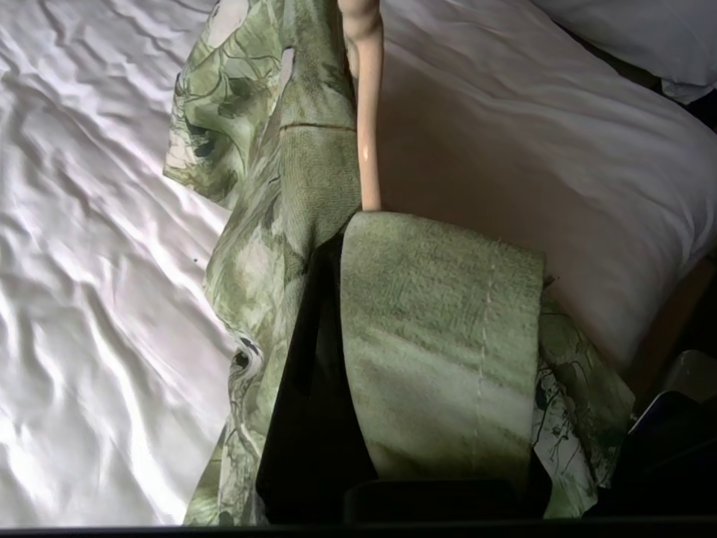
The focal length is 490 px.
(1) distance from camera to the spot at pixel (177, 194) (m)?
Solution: 0.463 meters.
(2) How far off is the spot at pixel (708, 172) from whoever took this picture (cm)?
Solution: 58.9 centimeters.
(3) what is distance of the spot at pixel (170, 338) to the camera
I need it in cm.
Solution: 40.4 centimeters.
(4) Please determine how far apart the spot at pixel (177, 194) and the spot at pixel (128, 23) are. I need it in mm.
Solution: 241 millimeters.
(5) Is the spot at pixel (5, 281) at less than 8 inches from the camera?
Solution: No.
